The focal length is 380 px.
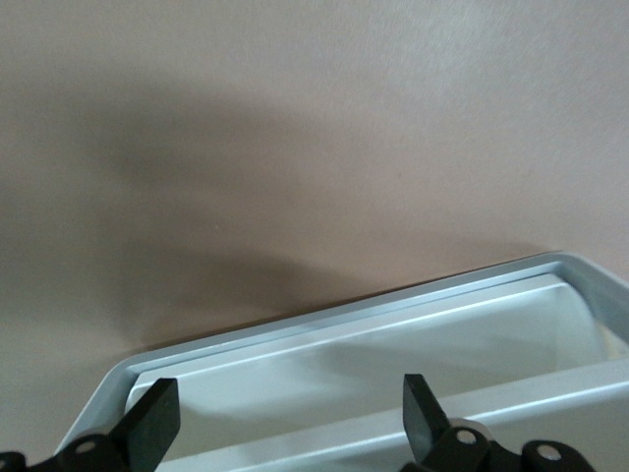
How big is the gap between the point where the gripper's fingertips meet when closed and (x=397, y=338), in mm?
72

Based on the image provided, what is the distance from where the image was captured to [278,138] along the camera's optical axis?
19.0 cm

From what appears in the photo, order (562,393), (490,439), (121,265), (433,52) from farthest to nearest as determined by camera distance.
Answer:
1. (121,265)
2. (433,52)
3. (562,393)
4. (490,439)

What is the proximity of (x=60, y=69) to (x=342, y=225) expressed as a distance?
0.154 metres

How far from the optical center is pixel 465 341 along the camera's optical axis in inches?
8.35

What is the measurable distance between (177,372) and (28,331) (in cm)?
10.1

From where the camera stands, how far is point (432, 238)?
0.215m

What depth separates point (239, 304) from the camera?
0.230m

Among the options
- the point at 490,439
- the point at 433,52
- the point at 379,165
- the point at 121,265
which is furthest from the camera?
the point at 121,265

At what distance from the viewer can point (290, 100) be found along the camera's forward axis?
0.598 feet

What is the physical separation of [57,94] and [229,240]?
0.106m

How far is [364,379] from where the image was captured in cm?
21.6

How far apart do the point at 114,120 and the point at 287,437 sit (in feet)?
0.546

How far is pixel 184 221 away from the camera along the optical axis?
0.207 metres

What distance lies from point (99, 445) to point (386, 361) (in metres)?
0.149

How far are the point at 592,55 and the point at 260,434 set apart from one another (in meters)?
0.267

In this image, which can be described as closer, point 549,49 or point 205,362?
point 549,49

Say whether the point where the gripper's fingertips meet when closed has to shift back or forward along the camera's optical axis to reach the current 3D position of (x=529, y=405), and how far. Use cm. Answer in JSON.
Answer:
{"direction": "back", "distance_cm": 1.9}

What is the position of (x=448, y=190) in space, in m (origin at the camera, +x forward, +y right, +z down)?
(0.204, 0.070, -0.027)

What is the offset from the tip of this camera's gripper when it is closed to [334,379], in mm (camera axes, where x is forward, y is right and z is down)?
(53, 20, 17)

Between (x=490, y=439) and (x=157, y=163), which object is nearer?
(x=490, y=439)

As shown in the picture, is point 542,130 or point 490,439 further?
point 542,130

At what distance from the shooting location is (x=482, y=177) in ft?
0.660

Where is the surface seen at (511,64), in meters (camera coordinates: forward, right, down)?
(0.178, 0.092, -0.083)

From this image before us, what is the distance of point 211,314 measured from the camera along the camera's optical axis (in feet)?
0.763

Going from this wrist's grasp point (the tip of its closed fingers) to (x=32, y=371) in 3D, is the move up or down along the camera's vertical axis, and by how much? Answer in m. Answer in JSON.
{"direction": "down", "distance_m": 0.024}

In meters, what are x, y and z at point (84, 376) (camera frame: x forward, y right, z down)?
(0.251, -0.155, 0.090)
